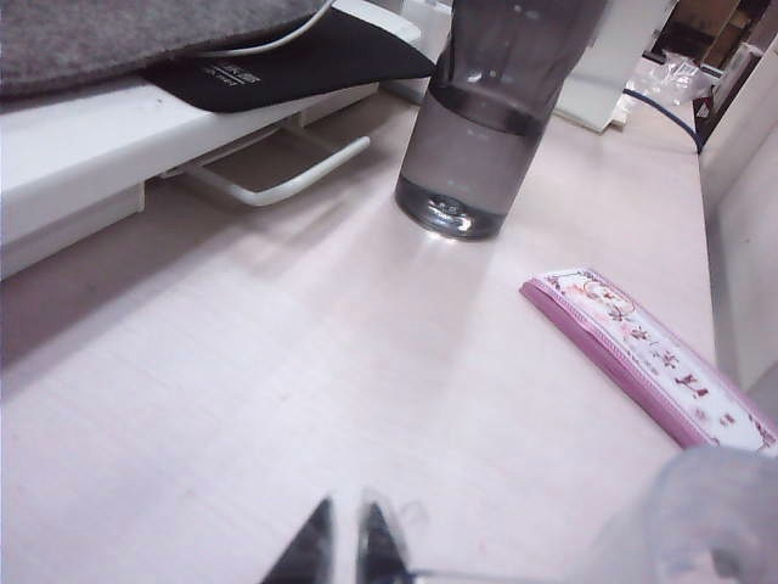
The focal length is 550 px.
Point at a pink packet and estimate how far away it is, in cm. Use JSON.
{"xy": [644, 360], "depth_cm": 26.4}
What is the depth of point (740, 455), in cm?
21.9
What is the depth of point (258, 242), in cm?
26.5
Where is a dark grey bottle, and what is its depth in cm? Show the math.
Pixel: (486, 123)
Endpoints: (428, 87), (546, 125)
Size in the image = √((546 - 428)² + (125 - 87)²) = 124 px
True size ≈ 6.6 cm
Depth = focal length · true size / size in the image = 550 · 6.6 / 124 = 29.3 cm
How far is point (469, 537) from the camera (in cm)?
17.7
